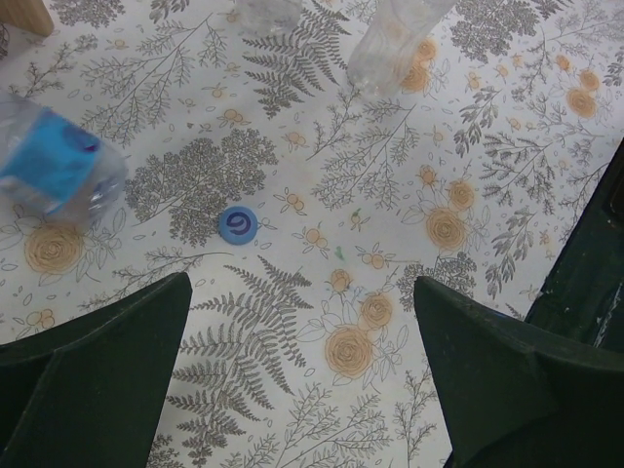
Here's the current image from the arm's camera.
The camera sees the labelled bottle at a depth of 9 in.
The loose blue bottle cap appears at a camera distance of 12 in.
